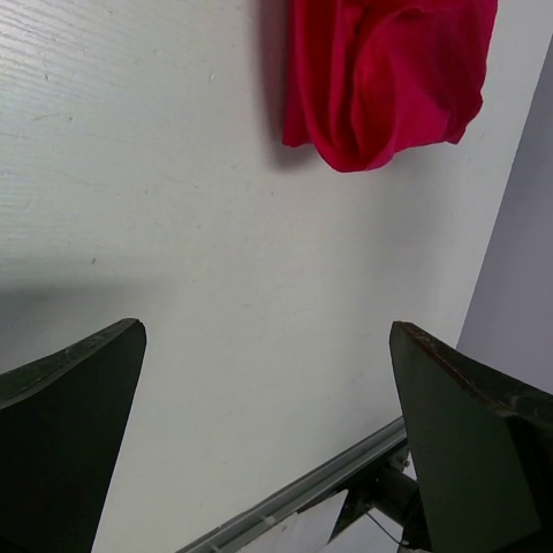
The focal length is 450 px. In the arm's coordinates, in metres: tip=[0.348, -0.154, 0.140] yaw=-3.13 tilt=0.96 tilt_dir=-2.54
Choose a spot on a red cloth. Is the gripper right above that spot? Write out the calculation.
Red cloth: pixel (386, 75)
Where the gripper would land: (79, 249)
Error right in the image ≈ 0.182 m
Error up in the image ≈ 0.079 m
Image right, in the arm's axes = (cos(yaw), sin(yaw)) = (cos(-3.13), sin(-3.13)) = (-1.000, -0.012)
Image up, in the arm's axes = (-sin(yaw), cos(yaw)) = (0.012, -1.000)
Move = error right * image right + error up * image up = 0.182 * (-1.000, -0.012) + 0.079 * (0.012, -1.000) = (-0.181, -0.081) m
New position = tip + move = (0.348, -0.154) + (-0.181, -0.081) = (0.167, -0.235) m
Length of the move = sqrt((-0.181)^2 + (-0.081)^2) = 0.198 m
Lined up (within 0.02 m)? 0.198 >= 0.02, so no
